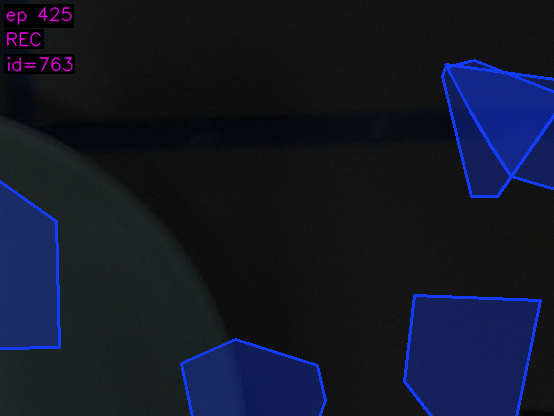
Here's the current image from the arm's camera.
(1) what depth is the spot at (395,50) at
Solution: around 30.6 cm
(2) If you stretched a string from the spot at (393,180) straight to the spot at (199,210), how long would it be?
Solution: around 6.0 cm
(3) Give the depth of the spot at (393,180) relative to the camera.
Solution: around 31.6 cm
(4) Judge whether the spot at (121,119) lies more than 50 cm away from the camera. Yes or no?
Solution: no
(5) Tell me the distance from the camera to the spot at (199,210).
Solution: around 30.8 cm
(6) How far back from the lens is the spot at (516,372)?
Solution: around 33.7 cm
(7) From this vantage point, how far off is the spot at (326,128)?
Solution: around 30.8 cm
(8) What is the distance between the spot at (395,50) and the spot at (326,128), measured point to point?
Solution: around 3.1 cm
